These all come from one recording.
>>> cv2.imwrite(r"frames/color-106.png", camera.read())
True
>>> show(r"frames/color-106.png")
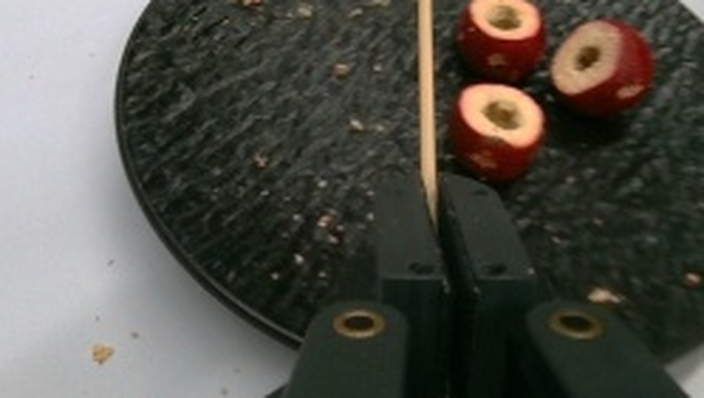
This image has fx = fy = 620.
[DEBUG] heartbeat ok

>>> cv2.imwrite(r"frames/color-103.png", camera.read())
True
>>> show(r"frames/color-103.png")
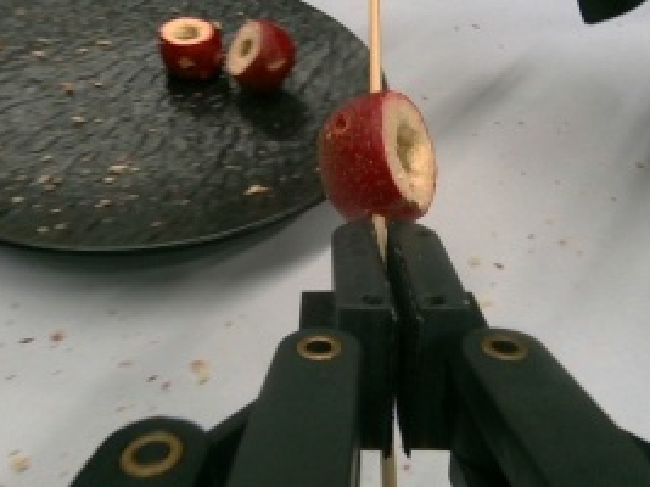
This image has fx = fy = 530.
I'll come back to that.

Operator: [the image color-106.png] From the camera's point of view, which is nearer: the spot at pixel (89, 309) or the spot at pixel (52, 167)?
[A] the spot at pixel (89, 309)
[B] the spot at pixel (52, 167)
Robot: [A]
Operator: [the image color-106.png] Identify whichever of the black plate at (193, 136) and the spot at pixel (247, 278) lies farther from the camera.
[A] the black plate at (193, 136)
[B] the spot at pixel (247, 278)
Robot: [A]
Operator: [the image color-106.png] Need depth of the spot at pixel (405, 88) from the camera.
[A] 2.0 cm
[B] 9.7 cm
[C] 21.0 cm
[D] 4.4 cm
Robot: [C]
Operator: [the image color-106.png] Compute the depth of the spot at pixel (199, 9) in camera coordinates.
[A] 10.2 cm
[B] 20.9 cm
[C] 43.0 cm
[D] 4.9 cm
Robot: [B]
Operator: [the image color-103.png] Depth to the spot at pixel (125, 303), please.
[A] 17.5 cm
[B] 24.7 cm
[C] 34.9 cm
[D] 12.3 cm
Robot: [A]
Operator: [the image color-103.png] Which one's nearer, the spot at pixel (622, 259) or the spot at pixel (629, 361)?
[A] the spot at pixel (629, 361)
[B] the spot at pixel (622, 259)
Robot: [A]
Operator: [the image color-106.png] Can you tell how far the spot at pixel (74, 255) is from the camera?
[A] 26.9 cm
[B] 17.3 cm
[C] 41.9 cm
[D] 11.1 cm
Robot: [B]
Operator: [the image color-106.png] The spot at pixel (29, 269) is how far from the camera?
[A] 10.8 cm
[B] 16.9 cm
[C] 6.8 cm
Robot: [B]
